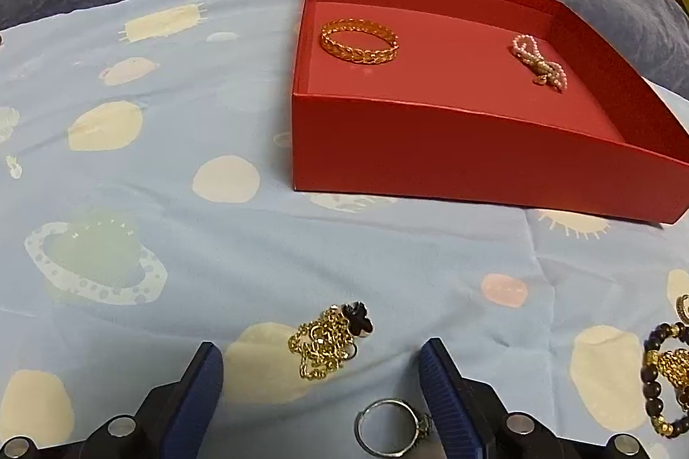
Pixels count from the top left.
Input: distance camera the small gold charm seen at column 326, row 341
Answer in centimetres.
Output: 12.8
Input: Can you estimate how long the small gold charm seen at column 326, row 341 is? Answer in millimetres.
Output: 27
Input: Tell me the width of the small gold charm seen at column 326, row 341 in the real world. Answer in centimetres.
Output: 1.8
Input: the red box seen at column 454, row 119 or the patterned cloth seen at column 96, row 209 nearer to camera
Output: red box
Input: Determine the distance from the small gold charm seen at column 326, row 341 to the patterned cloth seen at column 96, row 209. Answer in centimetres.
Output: 11.6
